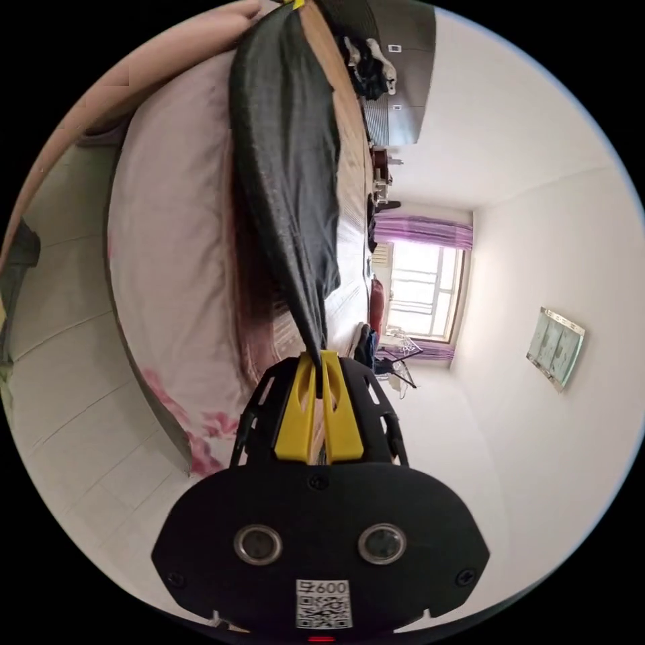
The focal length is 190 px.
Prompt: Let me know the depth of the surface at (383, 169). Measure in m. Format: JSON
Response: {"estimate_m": 1.88}

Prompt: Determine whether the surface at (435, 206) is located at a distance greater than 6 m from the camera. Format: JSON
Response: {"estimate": false}

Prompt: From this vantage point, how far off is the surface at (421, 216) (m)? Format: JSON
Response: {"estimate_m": 3.45}

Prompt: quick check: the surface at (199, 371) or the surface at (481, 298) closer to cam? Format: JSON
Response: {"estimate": "surface at (199, 371)"}

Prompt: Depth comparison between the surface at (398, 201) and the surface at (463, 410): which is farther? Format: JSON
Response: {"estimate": "surface at (398, 201)"}

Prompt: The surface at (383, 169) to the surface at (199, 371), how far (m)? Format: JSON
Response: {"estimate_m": 2.91}

